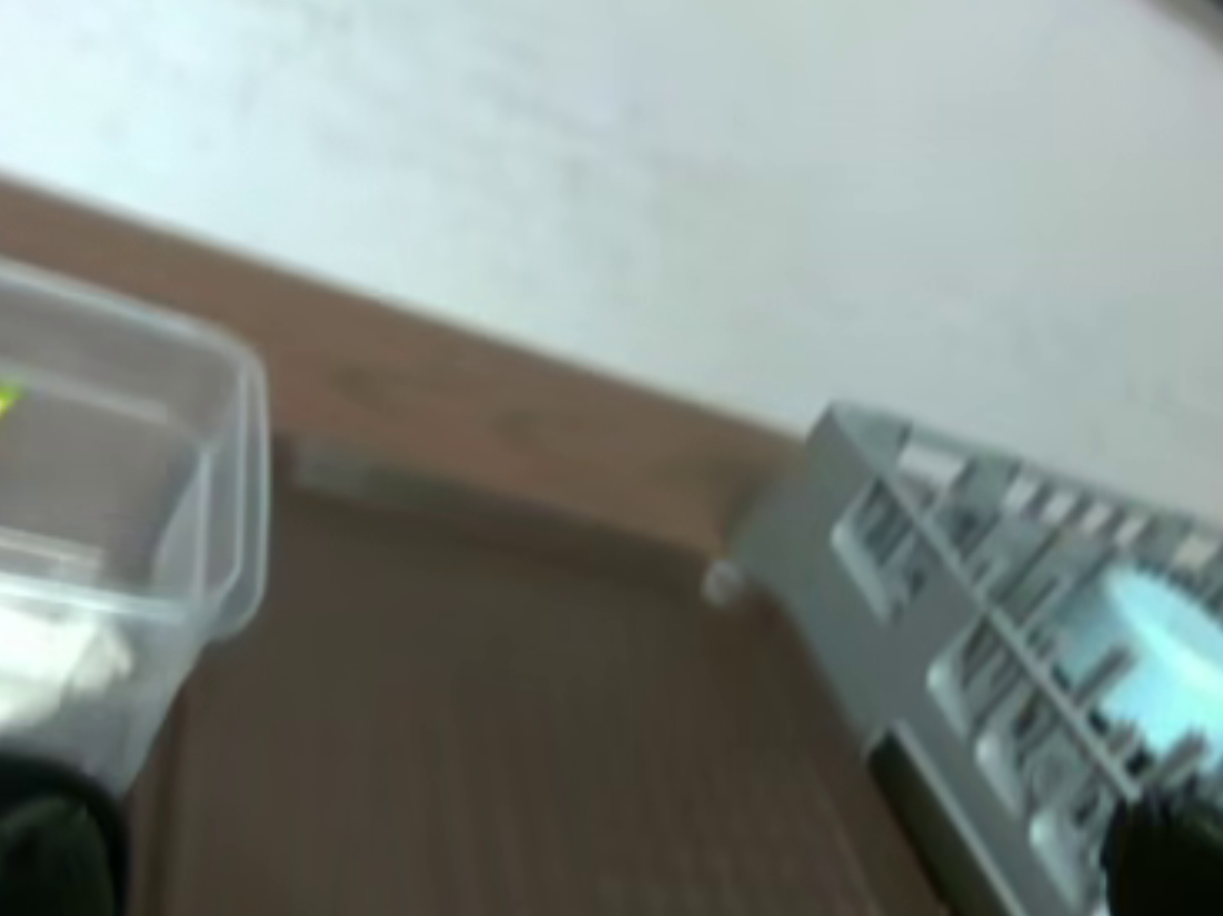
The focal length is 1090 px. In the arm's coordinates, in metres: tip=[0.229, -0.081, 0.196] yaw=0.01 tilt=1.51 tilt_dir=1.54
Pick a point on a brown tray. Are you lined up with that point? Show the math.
Brown tray: at (521, 847)
Spot straight below the gripper: below the image
Error right in the image: about 0.082 m
Error up in the image: about 0.185 m
Image right, in the arm's axes = (cos(yaw), sin(yaw)) = (cos(0.01), sin(0.01)) = (1.000, 0.010)
Image up, in the arm's axes = (-sin(yaw), cos(yaw)) = (-0.010, 1.000)
Move = error right * image right + error up * image up = 0.082 * (1.000, 0.010) + 0.185 * (-0.010, 1.000) = (0.080, 0.186) m
Target = tip + move = (0.229, -0.081) + (0.080, 0.186) = (0.309, 0.105) m
Length of the move = sqrt(0.080^2 + 0.186^2) = 0.202 m
Lined up (within 0.02 m)? 0.202 >= 0.02, so no
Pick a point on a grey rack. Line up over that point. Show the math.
Grey rack: at (921, 547)
Spot straight below the gripper: below the image
Error right in the image: about 0.225 m
Error up in the image: about 0.344 m
Image right, in the arm's axes = (cos(yaw), sin(yaw)) = (cos(0.01), sin(0.01)) = (1.000, 0.010)
Image up, in the arm's axes = (-sin(yaw), cos(yaw)) = (-0.010, 1.000)
Move = error right * image right + error up * image up = 0.225 * (1.000, 0.010) + 0.344 * (-0.010, 1.000) = (0.222, 0.346) m
Target = tip + move = (0.229, -0.081) + (0.222, 0.346) = (0.451, 0.265) m
Length of the move = sqrt(0.222^2 + 0.346^2) = 0.411 m
Lined up to begin with (within 0.02 m)? 0.411 >= 0.02, so no
